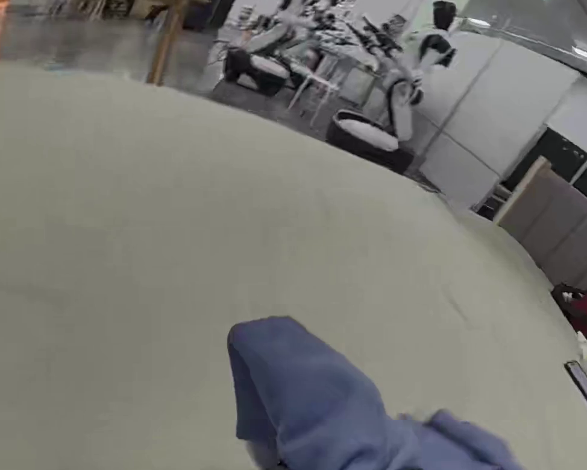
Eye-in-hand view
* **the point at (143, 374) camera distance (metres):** 0.239
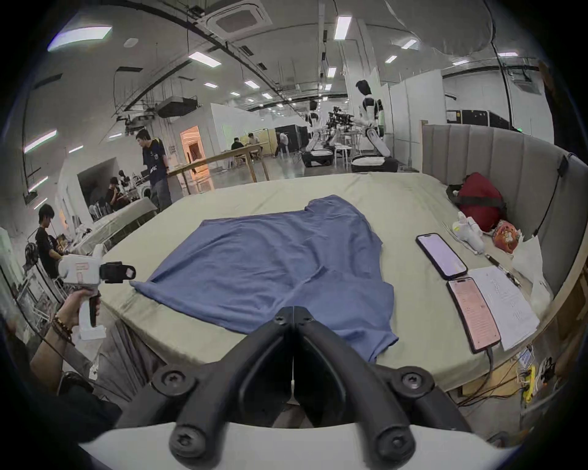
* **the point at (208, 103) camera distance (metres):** 5.167
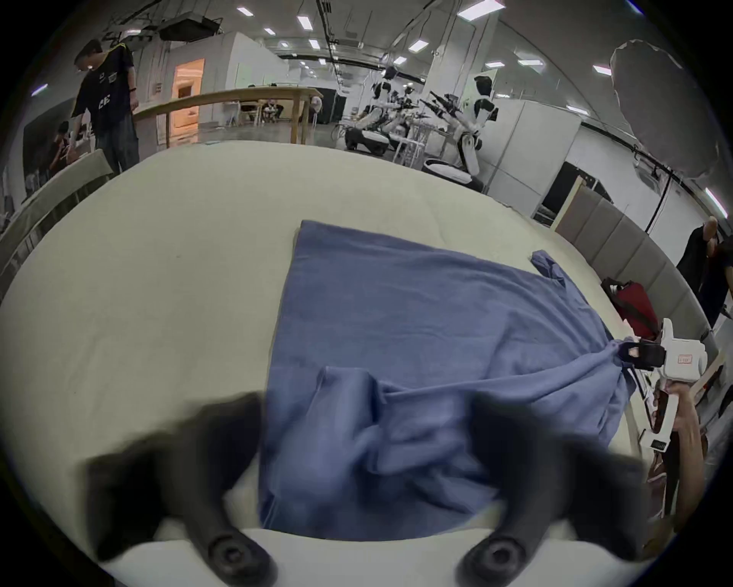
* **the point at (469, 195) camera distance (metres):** 0.678
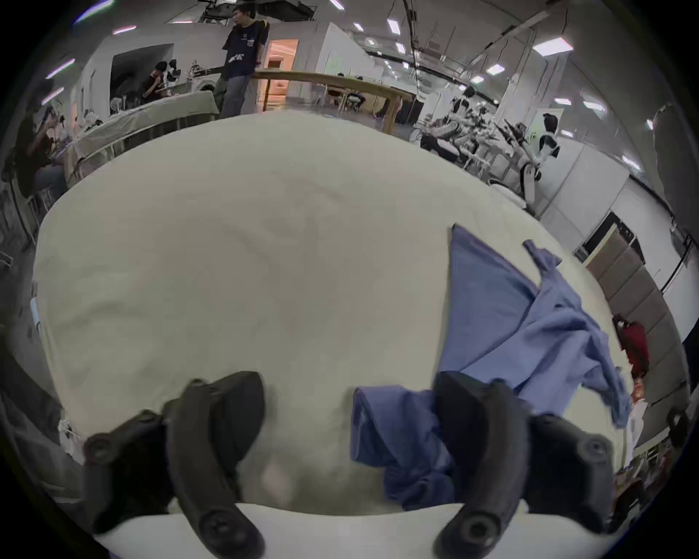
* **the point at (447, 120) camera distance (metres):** 2.713
